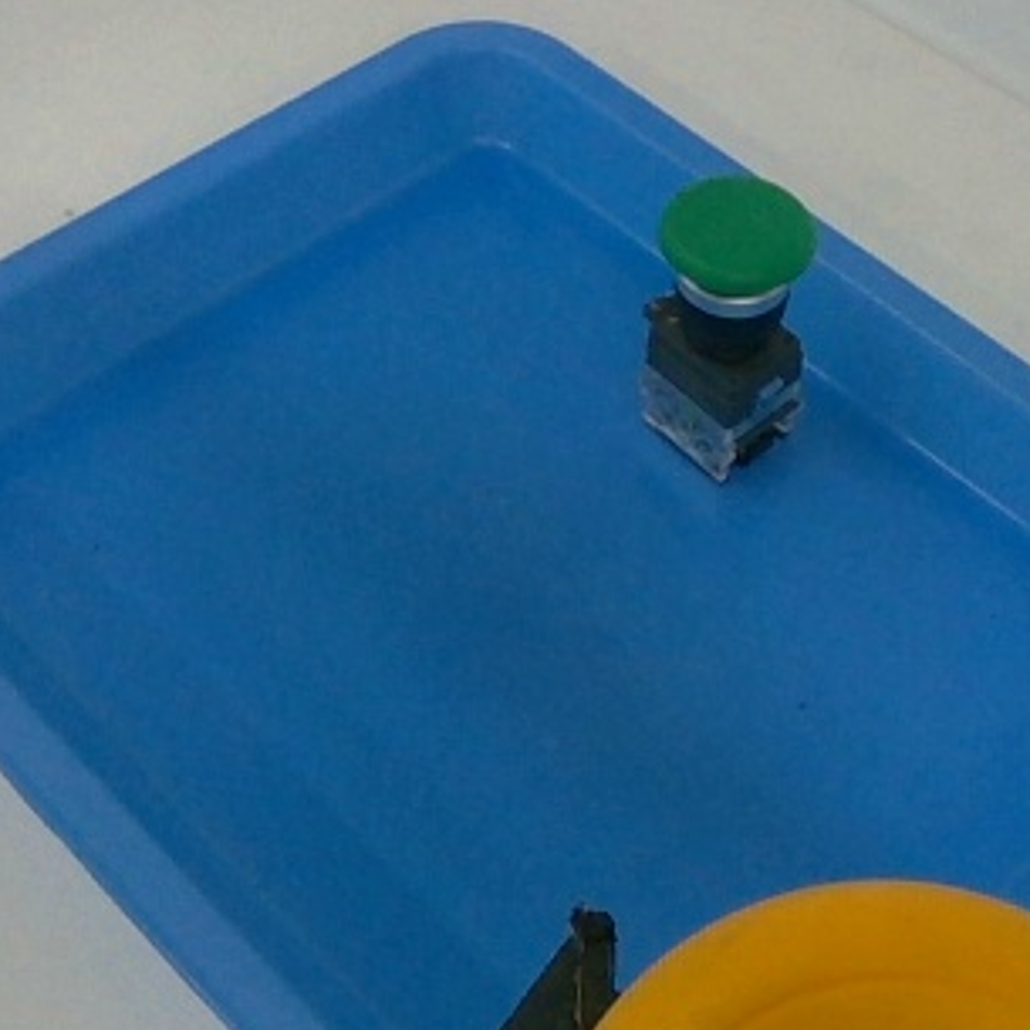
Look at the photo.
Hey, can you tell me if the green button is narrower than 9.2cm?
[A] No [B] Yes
[B]
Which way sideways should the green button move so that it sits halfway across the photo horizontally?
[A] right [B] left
[B]
